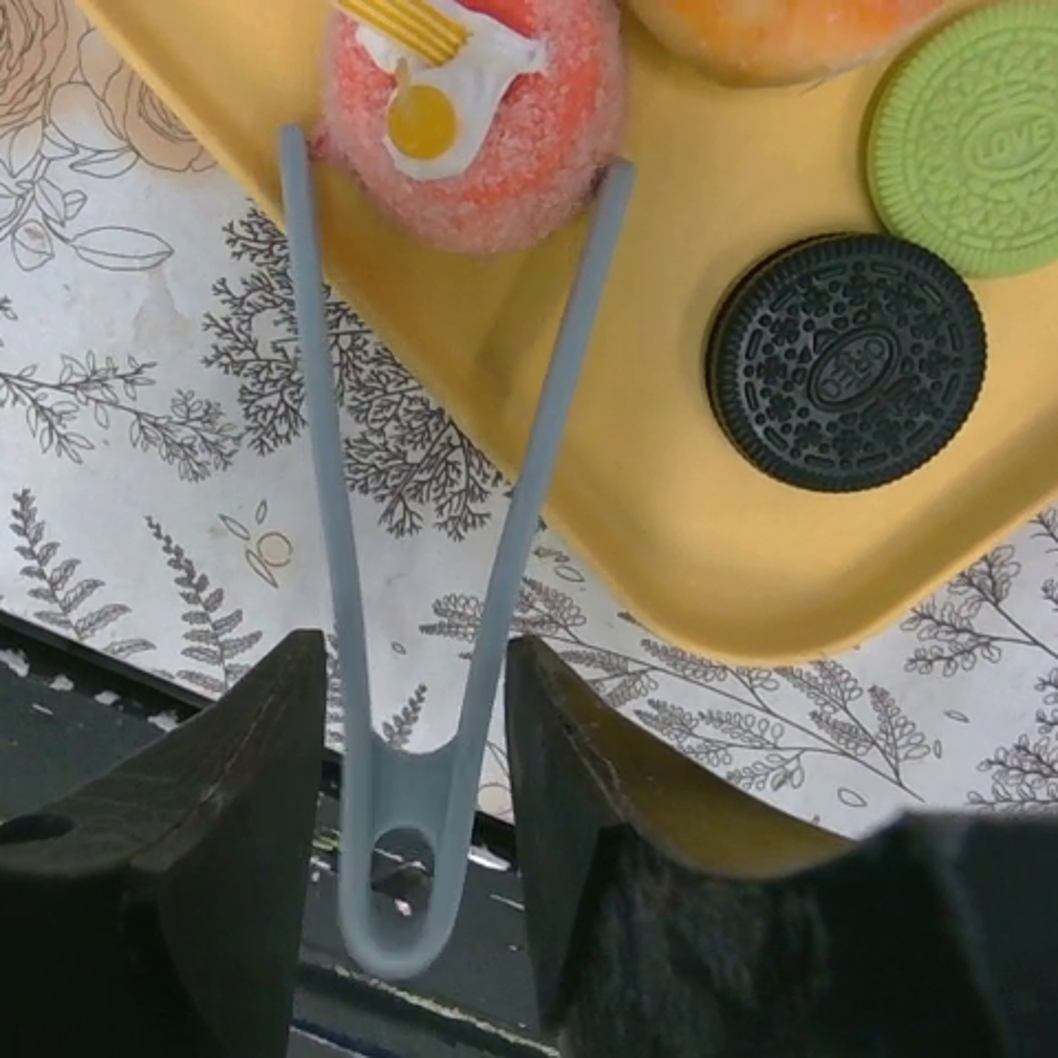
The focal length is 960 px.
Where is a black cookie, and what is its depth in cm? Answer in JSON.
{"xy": [847, 336], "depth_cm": 16.5}
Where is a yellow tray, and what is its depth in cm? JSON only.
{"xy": [757, 567], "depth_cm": 18.9}
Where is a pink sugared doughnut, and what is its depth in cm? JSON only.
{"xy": [483, 210], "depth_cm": 15.4}
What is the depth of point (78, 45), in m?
0.18
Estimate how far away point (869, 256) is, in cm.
16.1
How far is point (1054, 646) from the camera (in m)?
0.19
